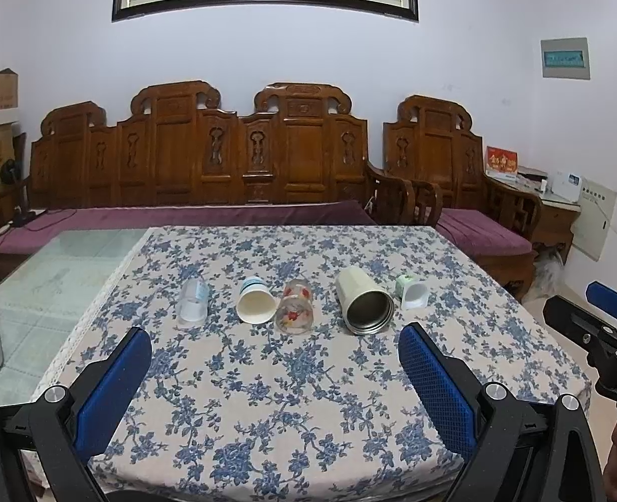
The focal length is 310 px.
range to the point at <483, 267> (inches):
48.6
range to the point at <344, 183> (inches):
65.1
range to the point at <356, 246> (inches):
35.2
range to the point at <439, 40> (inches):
57.7
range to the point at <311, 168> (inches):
63.6
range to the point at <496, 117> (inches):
65.7
